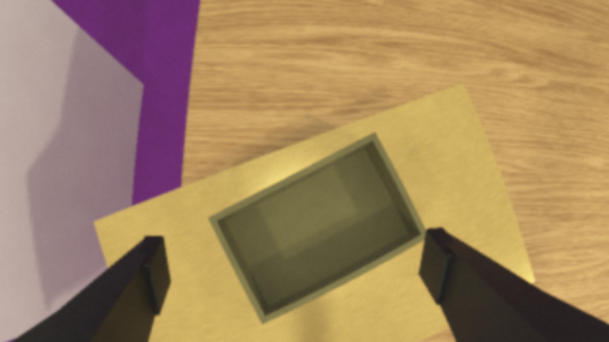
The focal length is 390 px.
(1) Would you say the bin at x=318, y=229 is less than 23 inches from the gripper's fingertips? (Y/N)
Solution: Y
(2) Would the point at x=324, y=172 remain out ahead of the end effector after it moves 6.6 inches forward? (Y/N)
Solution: Y
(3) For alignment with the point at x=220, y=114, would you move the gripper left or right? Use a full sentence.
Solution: Relative to the gripper, the point at x=220, y=114 is on the left.
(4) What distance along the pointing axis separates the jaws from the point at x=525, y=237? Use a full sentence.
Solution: The fingertips would come level with the point at x=525, y=237 after a forward move of 9 inches.
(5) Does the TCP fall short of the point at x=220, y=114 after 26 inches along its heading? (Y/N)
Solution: N
